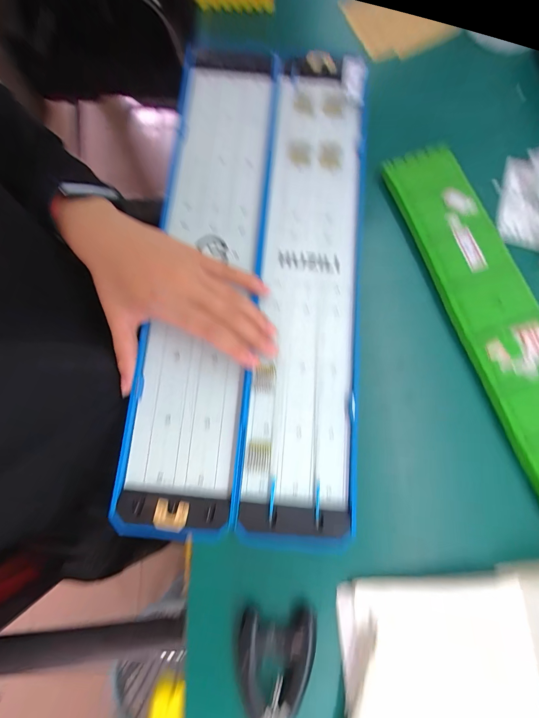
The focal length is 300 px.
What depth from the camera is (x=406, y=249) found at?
0.878 ft

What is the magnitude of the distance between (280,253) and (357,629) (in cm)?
29.2

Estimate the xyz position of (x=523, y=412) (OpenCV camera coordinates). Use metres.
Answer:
(0.199, 0.042, 0.234)

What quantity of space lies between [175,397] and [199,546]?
109 mm

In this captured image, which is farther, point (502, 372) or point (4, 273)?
point (502, 372)

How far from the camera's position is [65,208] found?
233mm

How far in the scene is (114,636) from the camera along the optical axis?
313mm

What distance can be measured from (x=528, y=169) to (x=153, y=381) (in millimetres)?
389

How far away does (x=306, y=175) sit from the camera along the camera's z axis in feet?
0.953

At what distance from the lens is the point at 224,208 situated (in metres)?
0.278

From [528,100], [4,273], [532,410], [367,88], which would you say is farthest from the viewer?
[528,100]

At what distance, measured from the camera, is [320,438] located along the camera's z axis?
0.768 ft

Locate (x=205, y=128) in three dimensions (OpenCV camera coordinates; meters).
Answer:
(-0.063, -0.227, 0.294)

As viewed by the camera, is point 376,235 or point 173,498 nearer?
point 173,498

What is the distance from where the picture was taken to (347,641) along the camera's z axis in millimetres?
209

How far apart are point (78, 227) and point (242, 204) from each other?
138 millimetres

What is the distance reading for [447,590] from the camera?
0.684ft

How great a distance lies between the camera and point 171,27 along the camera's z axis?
56.3 cm

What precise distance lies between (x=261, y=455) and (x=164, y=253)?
0.171m

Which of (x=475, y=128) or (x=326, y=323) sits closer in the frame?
(x=326, y=323)

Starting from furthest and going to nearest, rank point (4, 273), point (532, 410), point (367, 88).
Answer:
1. point (367, 88)
2. point (532, 410)
3. point (4, 273)

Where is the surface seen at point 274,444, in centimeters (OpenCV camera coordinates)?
(0.4, 6.6, 23.2)

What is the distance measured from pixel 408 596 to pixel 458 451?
116 millimetres
